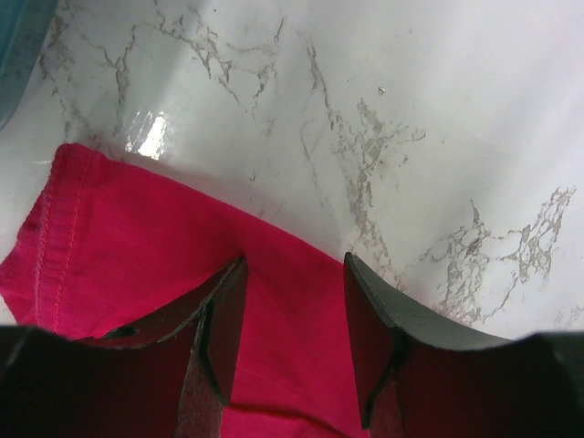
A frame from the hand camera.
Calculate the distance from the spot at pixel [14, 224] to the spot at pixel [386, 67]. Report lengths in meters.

It's about 0.156 meters.

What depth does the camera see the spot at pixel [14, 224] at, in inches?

About 5.3 inches.

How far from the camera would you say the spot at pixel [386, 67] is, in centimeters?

14.0 centimeters from the camera.

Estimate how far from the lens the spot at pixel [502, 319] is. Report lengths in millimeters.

193 millimeters, roughly.

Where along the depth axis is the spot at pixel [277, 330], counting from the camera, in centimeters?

About 16.1 centimeters from the camera.

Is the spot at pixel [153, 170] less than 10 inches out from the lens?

yes

